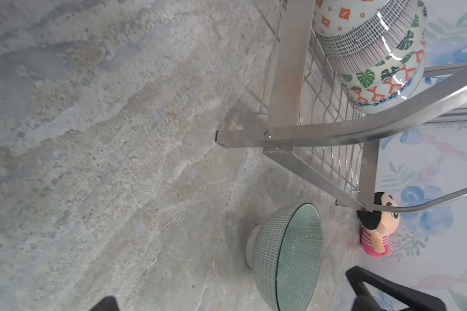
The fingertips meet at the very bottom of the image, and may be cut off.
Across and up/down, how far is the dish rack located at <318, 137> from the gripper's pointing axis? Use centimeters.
5.7 centimeters to the right; 3.3 centimeters up.
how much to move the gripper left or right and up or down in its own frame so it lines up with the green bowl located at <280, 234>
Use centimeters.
4.0 centimeters to the right; 5.7 centimeters down.
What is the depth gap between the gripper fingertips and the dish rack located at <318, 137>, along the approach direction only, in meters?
0.093 meters.
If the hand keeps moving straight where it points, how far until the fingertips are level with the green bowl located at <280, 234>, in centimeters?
10.8 centimeters.
